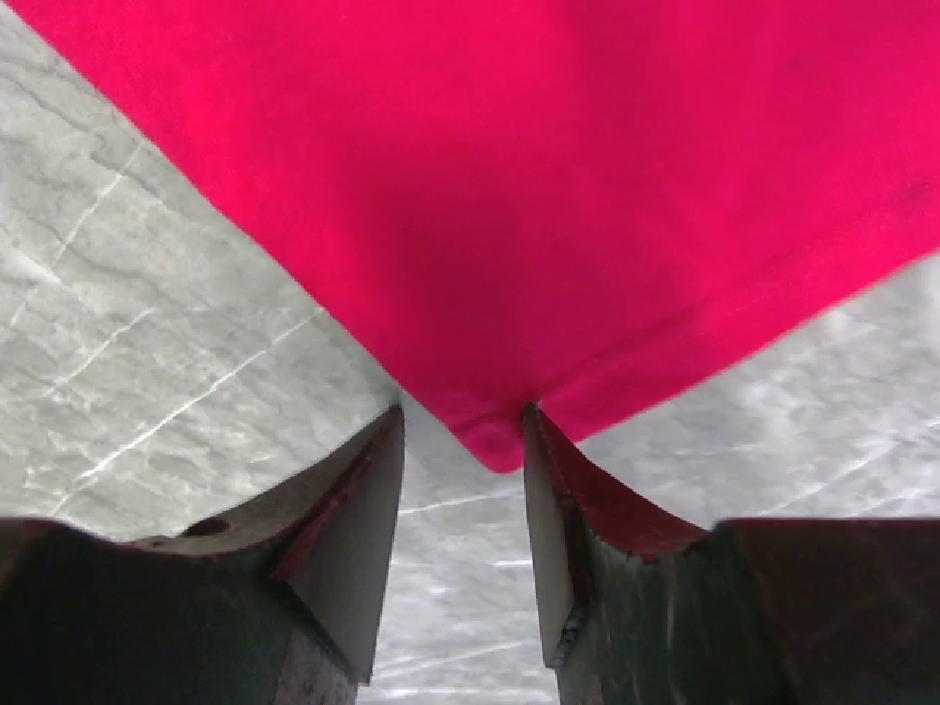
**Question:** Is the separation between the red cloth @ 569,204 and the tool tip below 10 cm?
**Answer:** Yes.

